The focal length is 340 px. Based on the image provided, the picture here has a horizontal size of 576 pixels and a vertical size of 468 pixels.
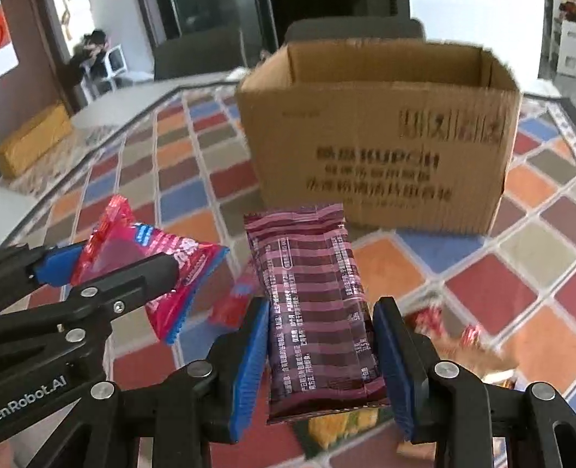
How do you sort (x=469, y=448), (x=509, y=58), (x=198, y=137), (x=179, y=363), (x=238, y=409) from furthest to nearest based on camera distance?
1. (x=509, y=58)
2. (x=198, y=137)
3. (x=179, y=363)
4. (x=238, y=409)
5. (x=469, y=448)

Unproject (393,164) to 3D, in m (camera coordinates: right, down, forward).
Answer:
(0.085, -0.057, 0.260)

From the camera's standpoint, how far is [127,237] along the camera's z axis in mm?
160

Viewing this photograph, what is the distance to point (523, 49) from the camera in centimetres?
101.6

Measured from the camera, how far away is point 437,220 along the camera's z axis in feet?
0.95

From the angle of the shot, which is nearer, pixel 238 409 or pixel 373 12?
pixel 238 409

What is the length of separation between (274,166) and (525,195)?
0.28m

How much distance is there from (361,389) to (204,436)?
56 mm

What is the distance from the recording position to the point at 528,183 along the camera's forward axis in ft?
1.06

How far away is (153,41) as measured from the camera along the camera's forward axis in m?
1.74

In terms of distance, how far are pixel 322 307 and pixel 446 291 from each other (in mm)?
185

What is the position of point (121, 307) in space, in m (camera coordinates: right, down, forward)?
(-0.062, 0.027, 0.113)

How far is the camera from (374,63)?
33.1cm

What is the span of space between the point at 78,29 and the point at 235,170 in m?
2.32

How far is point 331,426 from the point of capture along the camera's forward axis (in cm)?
19.3

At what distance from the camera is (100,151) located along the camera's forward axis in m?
0.64

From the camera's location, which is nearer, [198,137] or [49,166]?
[198,137]

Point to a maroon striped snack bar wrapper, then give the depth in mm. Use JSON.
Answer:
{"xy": [312, 309], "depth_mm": 118}
